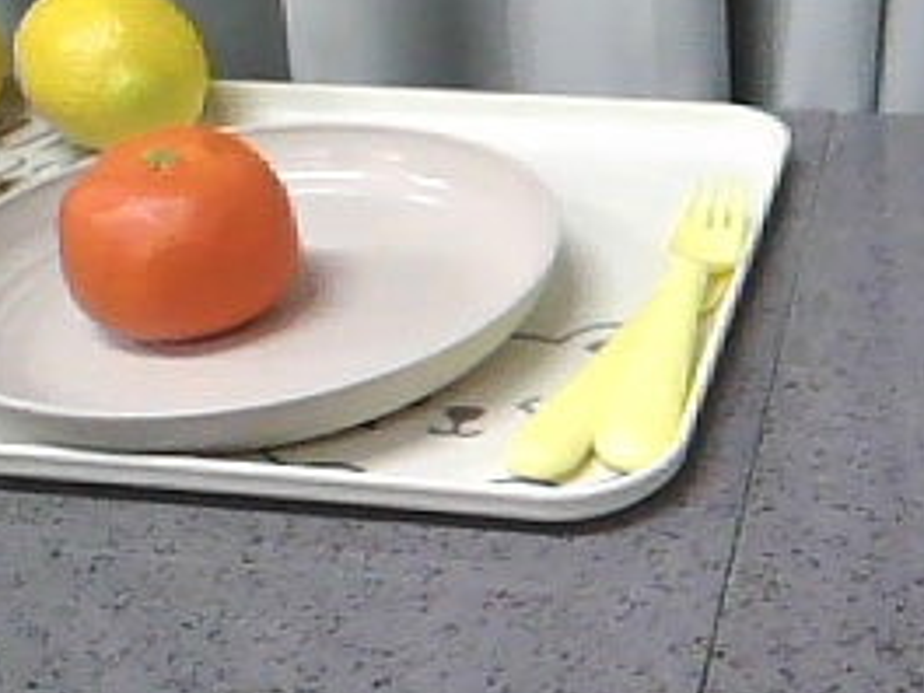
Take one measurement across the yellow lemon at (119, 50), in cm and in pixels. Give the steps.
Physical size ≈ 6.6 cm
Edges: (19, 81), (196, 28)
Apparent size = sqrt((196 - 19)^2 + (81 - 28)^2) = 185 px
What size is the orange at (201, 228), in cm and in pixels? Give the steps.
Physical size ≈ 6.9 cm
Edges: (60, 260), (292, 209)
Apparent size = sqrt((292 - 60)^2 + (260 - 209)^2) = 238 px
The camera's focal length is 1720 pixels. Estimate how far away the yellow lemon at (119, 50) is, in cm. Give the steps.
Depth = focal length * physical size / apparent size = 1720 * 6.6 / 185 = 61.4 cm
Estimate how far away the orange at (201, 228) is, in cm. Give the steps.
Depth = focal length * physical size / apparent size = 1720 * 6.9 / 238 = 49.9 cm
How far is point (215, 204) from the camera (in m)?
0.510
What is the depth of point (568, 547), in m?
0.448
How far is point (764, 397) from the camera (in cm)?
50.7
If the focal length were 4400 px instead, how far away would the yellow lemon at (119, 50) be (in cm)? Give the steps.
Depth = focal length * physical size / apparent size = 4400 * 6.6 / 185 = 157.0 cm
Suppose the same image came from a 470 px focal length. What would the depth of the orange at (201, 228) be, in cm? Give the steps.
Depth = focal length * physical size / apparent size = 470 * 6.9 / 238 = 13.6 cm
